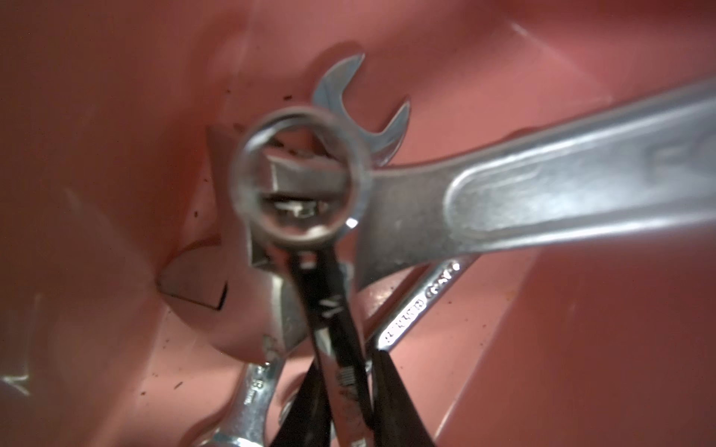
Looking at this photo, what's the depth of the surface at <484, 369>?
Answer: 11.4 cm
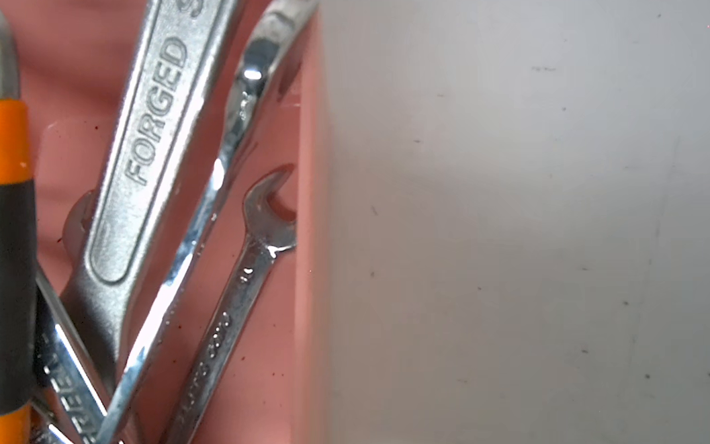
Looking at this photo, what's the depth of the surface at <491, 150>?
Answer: 18.1 cm
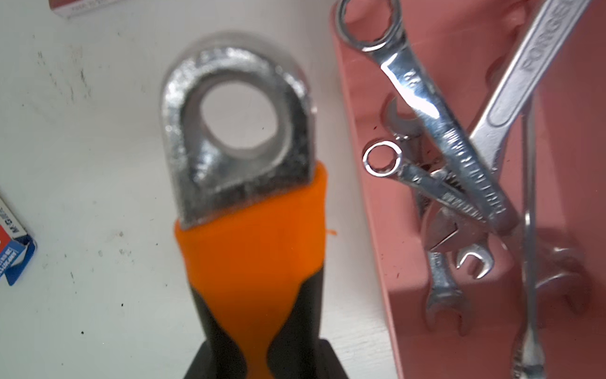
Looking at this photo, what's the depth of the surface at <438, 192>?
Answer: 21.2 cm
